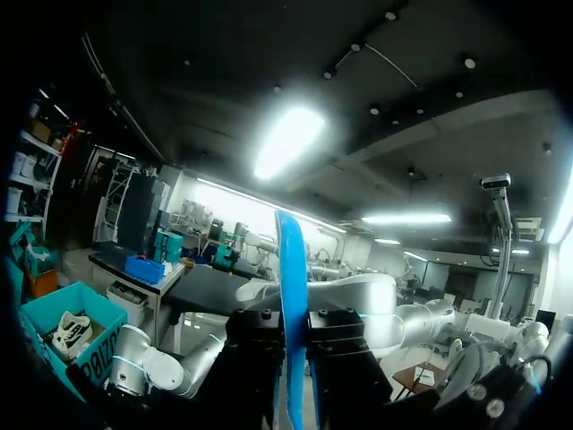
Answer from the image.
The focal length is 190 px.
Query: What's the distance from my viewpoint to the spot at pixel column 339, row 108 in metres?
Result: 1.50 m.
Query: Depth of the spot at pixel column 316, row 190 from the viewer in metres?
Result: 3.52 m.
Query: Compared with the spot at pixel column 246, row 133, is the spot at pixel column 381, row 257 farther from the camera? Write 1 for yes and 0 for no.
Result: 1
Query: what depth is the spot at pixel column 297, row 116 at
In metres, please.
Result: 1.40 m.
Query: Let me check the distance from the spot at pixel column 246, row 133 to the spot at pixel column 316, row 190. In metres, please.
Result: 1.76 m.
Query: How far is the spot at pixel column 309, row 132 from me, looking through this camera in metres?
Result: 1.54 m.
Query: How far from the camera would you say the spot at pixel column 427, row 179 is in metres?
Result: 2.03 m.
